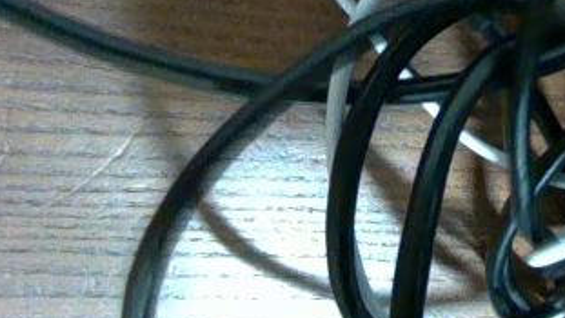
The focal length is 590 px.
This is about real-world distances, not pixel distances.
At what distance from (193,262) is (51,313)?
0.109 ft

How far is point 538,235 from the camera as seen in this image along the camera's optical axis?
11.6 cm

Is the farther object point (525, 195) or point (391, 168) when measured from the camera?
point (391, 168)

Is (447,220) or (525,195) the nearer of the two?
(525,195)

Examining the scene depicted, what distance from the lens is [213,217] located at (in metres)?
0.144

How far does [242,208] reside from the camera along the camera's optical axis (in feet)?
0.470

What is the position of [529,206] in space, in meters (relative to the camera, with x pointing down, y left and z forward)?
(0.010, -0.050, 0.114)

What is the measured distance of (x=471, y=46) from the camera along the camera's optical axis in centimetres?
13.1

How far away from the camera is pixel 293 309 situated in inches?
5.97

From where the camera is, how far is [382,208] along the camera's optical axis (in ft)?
0.475

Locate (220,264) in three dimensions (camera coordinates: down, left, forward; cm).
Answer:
(2.5, 1.4, 14.7)

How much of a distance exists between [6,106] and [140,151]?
0.027 metres

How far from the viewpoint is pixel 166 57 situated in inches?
5.22

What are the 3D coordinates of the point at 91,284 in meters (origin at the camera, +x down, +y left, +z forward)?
(0.029, 0.042, 0.147)

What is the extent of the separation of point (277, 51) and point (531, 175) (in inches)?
2.41

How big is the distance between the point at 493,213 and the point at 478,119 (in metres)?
0.027

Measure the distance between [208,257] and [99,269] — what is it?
24 millimetres

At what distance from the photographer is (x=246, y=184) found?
0.465 feet

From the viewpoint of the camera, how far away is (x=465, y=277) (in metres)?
0.152

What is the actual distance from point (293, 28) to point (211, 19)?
0.017m
